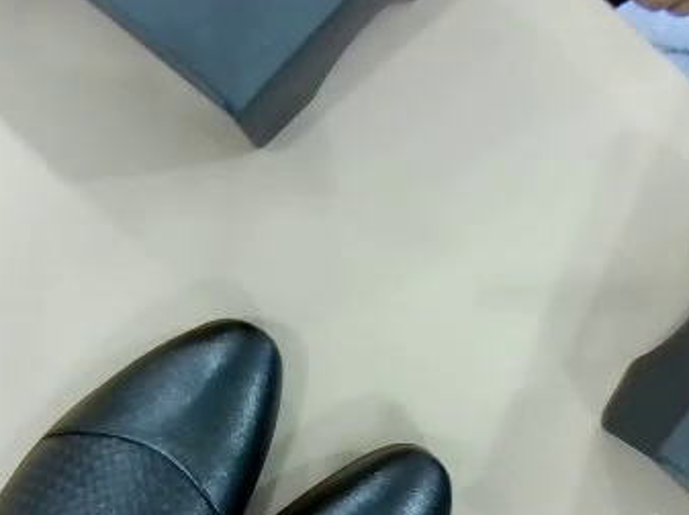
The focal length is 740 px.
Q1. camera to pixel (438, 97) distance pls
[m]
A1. 0.361 meters.

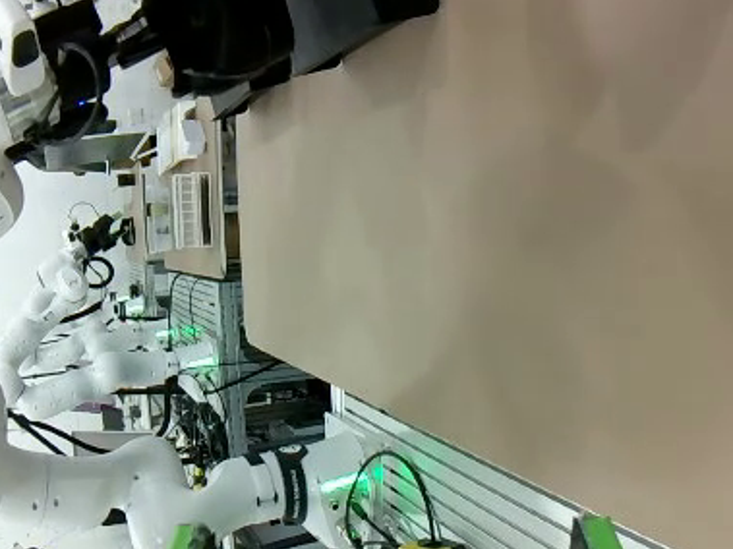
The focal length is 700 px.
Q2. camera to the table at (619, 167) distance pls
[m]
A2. 0.422 meters.

